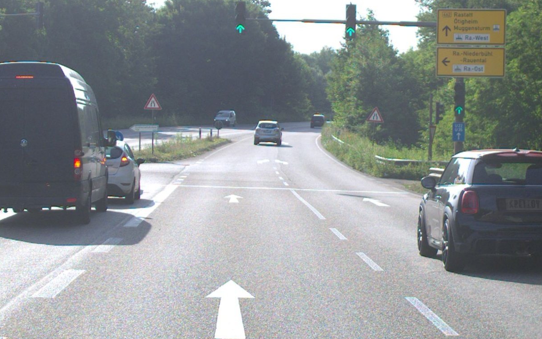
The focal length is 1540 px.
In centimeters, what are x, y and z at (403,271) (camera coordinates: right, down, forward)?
(158, 120, 1832)

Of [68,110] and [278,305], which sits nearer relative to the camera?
[278,305]

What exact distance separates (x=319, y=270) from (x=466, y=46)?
3411 centimetres

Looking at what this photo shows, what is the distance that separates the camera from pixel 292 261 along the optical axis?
1952 centimetres

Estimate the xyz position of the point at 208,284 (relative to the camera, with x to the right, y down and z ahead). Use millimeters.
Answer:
(-657, 1210, 16274)

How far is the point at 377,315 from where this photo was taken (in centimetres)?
1364

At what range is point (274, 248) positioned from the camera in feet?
71.4

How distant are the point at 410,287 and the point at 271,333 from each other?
13.9ft

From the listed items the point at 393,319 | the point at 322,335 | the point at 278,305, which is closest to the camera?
the point at 322,335

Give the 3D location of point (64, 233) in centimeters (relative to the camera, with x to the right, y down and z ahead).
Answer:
(-333, 102, 2480)

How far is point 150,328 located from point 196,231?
12.8m

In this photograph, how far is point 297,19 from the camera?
170 feet

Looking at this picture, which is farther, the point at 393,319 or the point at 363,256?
the point at 363,256

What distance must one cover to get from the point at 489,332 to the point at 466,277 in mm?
5022

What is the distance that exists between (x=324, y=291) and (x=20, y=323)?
399 centimetres

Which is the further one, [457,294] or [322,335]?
[457,294]

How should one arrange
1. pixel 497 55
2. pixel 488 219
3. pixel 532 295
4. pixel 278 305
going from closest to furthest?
1. pixel 278 305
2. pixel 532 295
3. pixel 488 219
4. pixel 497 55

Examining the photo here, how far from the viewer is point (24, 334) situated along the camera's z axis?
1201 cm

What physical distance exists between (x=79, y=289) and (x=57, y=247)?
6.02 metres

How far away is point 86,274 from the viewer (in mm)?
17254

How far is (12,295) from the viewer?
589 inches

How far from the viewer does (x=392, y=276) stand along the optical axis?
17517 mm

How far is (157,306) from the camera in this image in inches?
559
